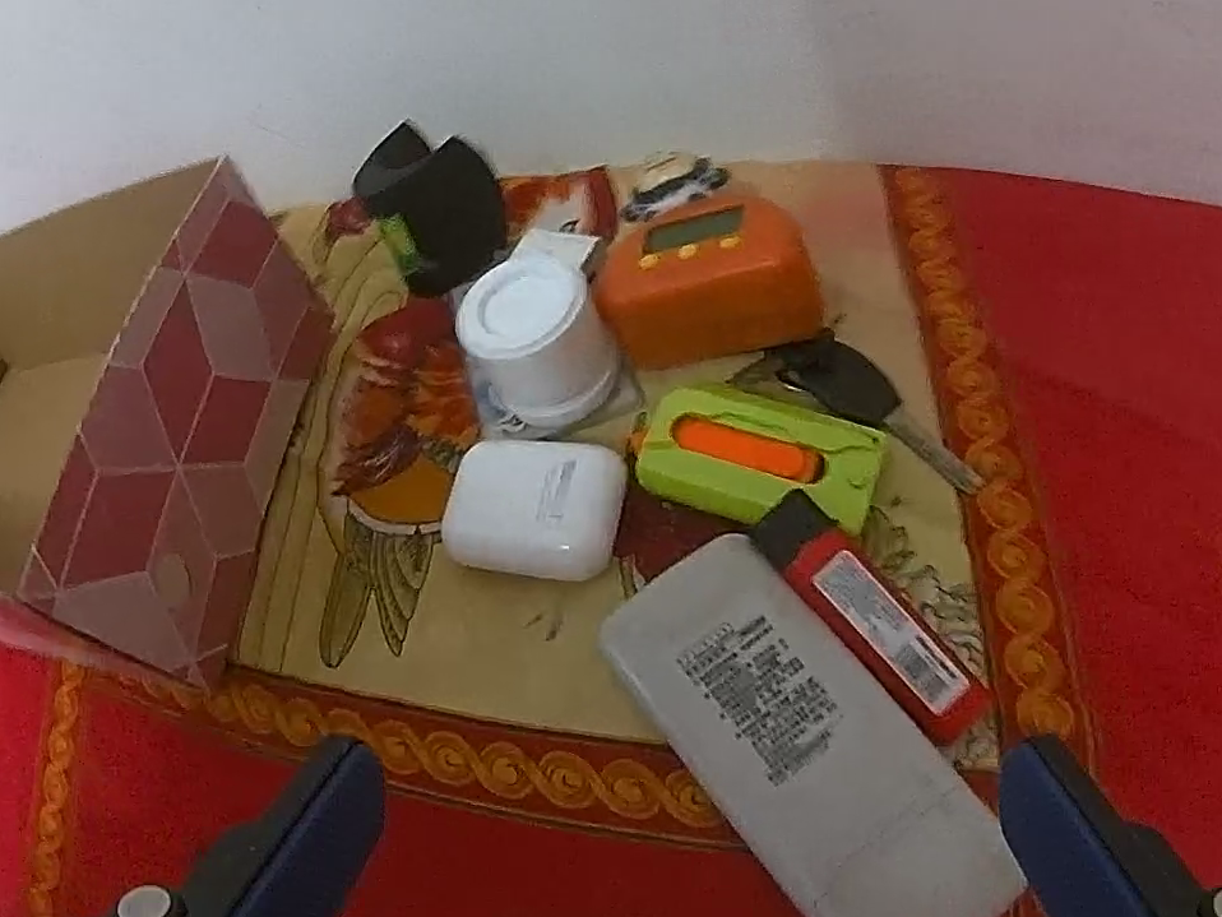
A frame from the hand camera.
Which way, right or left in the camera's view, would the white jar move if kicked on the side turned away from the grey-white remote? right
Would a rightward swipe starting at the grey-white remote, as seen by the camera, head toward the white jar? no
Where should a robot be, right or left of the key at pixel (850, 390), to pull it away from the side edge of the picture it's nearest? left
